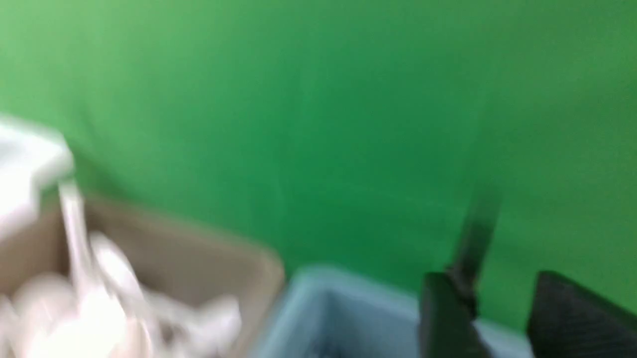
If I'm looking through this camera, how far away is point (490, 202)? Answer: 0.323 metres
If I'm looking through this camera, how far away is point (391, 340)? Answer: 0.371 metres
If I'm looking through this camera, how far away is point (380, 309)? Answer: 0.363 metres
If I'm looking through this camera, how far away is point (171, 134)? Answer: 0.412 metres
If I'm looking through this camera, how far away is point (381, 91)? Answer: 0.320 metres
If I'm looking through this camera, how far away is point (399, 132)? Answer: 0.327 metres
